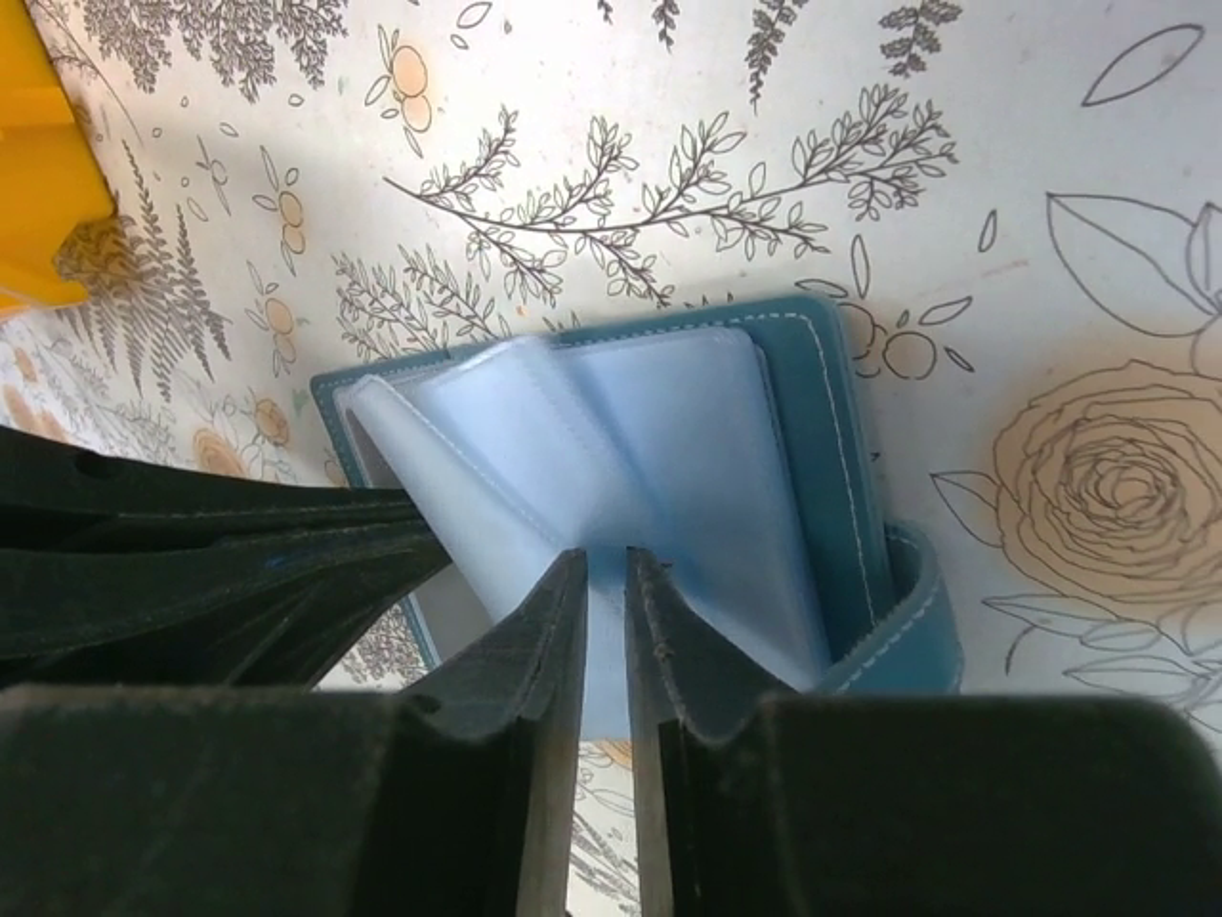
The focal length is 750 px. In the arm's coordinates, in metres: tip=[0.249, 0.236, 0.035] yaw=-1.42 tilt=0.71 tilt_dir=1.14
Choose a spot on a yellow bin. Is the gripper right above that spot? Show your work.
Yellow bin: pixel (52, 190)
Where the gripper would land: (615, 557)
Offset right in the image ≈ -0.214 m
Offset up in the image ≈ 0.053 m
Image right, in the arm's axes = (cos(yaw), sin(yaw)) = (cos(-1.42), sin(-1.42)) = (0.150, -0.989)
Image up, in the arm's axes = (-sin(yaw), cos(yaw)) = (0.989, 0.150)
Move = offset right × image right + offset up × image up = -0.214 × (0.150, -0.989) + 0.053 × (0.989, 0.150) = (0.020, 0.220) m
Goal = tip + move = (0.249, 0.236) + (0.020, 0.220) = (0.269, 0.456) m
Length of the move = √(0.020² + 0.220²) = 0.221 m
Lined up (within 0.02 m)? 0.221 ≥ 0.02, so no
